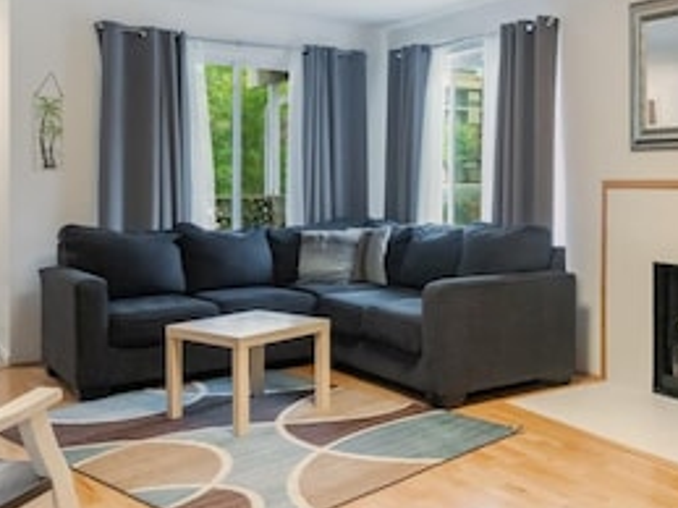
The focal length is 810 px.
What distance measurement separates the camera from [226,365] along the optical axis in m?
5.07

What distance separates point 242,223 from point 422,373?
95.1 inches

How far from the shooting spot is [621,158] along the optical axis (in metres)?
4.29

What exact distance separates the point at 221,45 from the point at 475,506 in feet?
13.3

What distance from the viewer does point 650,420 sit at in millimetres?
3694

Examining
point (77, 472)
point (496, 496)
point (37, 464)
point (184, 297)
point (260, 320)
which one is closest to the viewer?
point (37, 464)

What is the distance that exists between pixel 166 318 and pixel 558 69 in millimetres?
2632

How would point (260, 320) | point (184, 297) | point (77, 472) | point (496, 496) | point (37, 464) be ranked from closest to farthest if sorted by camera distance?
1. point (37, 464)
2. point (496, 496)
3. point (77, 472)
4. point (260, 320)
5. point (184, 297)

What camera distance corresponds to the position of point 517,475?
10.4 ft

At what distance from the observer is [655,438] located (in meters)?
3.43

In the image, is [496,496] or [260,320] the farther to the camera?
[260,320]

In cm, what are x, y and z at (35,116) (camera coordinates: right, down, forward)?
(-179, -86, 541)

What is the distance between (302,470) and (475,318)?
1208mm

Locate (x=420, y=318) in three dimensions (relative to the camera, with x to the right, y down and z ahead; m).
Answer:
(0.43, 0.32, 4.17)

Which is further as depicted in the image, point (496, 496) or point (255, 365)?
point (255, 365)

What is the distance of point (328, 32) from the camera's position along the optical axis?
623 cm

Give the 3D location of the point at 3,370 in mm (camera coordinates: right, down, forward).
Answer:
(-1903, 657, 5463)

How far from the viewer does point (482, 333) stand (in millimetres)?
4130

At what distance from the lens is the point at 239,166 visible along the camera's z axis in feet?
20.0

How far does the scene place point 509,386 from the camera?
14.4 feet

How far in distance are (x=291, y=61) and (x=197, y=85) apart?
716mm

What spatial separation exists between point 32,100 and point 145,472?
2.84 meters

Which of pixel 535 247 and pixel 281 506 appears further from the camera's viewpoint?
pixel 535 247
